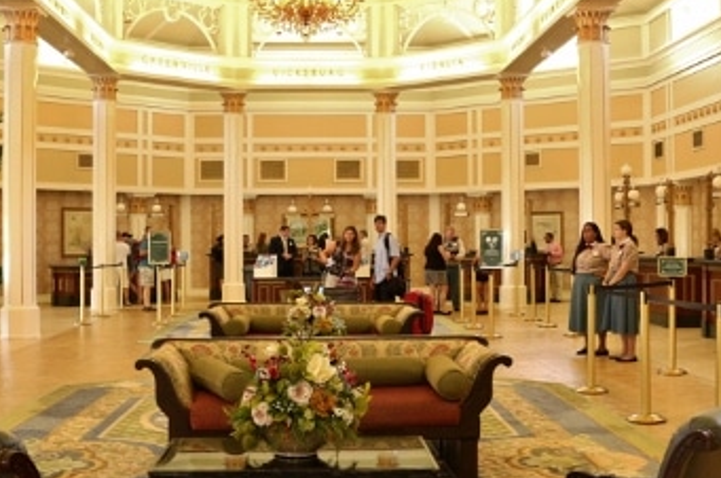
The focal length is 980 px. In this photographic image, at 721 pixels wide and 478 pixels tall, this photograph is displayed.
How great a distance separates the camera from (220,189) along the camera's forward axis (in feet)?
76.9

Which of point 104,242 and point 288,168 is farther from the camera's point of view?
point 288,168

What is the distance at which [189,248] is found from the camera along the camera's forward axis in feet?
77.2

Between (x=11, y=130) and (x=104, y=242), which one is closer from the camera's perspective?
(x=11, y=130)

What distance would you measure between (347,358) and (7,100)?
29.3 ft

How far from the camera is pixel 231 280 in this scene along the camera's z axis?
20141 millimetres

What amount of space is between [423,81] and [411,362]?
573 inches

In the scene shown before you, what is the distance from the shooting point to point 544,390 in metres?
8.78

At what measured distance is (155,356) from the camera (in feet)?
18.6

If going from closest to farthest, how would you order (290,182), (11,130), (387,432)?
(387,432) → (11,130) → (290,182)

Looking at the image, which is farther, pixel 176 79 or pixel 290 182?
pixel 290 182

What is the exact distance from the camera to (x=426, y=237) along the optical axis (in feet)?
78.6

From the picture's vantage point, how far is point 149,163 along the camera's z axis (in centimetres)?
2278

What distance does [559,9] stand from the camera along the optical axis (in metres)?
14.5

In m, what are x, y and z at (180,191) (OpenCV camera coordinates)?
(-4.25, -1.12, 23.19)

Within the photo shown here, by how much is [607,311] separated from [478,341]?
4781 millimetres

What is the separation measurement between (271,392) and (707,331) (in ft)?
33.2

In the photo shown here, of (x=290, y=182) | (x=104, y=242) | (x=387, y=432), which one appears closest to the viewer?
(x=387, y=432)

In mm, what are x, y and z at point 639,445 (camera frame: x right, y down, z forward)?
(1831, 1352, 6504)

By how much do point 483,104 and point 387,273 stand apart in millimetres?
10474

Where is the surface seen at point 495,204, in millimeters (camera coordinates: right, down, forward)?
(3202, -828, 23342)

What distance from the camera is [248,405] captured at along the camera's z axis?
14.6 ft

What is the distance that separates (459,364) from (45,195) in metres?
17.5
